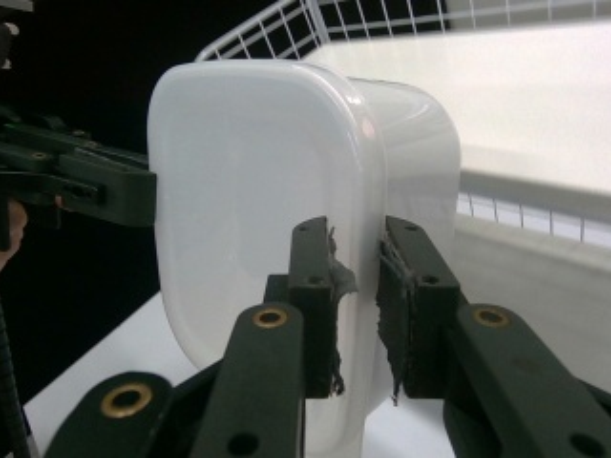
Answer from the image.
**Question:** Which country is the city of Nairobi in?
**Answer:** Kenya.

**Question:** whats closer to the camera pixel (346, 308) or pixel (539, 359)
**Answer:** pixel (539, 359)

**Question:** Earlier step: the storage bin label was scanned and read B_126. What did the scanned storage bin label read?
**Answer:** B_126

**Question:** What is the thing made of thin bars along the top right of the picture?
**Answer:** A white wire rack or basket.

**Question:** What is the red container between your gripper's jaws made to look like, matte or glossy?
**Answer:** It's glossy, but white, not red.

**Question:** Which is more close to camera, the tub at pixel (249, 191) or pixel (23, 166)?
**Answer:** the tub at pixel (249, 191)

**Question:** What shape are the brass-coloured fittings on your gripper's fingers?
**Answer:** Round, like rings.

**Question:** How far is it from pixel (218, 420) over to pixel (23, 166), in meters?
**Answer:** 0.168m

